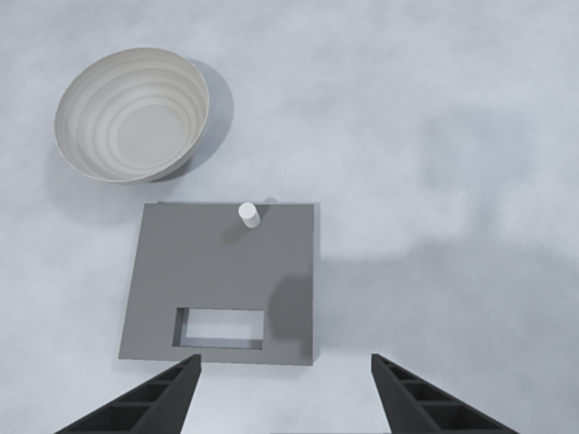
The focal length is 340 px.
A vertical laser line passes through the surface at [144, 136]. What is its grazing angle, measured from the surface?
90°
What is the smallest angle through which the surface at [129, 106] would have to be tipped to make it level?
28°
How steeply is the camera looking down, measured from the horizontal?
71°
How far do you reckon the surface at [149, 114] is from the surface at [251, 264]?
15.8 cm
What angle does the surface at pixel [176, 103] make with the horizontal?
28°
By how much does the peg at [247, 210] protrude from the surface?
2.0 cm
